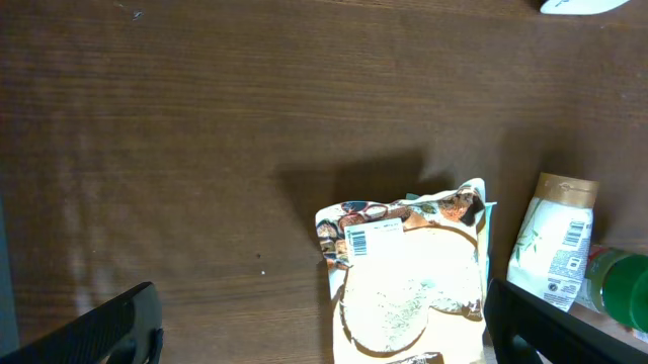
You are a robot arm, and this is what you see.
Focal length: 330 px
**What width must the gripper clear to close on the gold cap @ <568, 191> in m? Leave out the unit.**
0.026

